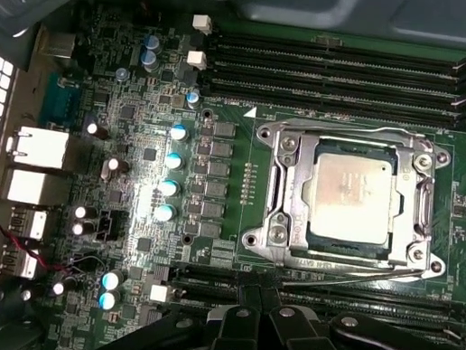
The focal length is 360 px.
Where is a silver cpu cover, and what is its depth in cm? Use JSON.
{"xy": [287, 191], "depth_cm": 18.0}
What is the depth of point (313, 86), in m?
0.192
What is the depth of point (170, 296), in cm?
16.3
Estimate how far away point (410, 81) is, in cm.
19.1
